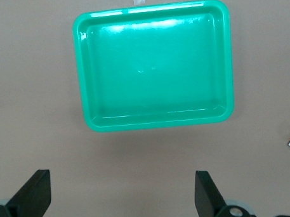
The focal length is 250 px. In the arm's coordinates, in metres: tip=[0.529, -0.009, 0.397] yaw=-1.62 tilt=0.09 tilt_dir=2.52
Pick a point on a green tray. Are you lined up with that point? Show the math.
Green tray: at (153, 64)
Where the gripper would land: (143, 80)
Offset right in the image: about 0.022 m
Offset up in the image: about 0.036 m
Image right, in the arm's axes = (cos(yaw), sin(yaw)) = (cos(-1.62), sin(-1.62)) = (-0.049, -0.999)
Image up, in the arm's axes = (-sin(yaw), cos(yaw)) = (0.999, -0.049)
Move = offset right * image right + offset up * image up = 0.022 * (-0.049, -0.999) + 0.036 * (0.999, -0.049) = (0.035, -0.024) m
Target = tip + move = (0.529, -0.009) + (0.035, -0.024) = (0.564, -0.033) m
Distance to move = sqrt(0.035^2 + (-0.024)^2) = 0.042 m
Lined up (within 0.02 m)? 0.042 >= 0.02, so no
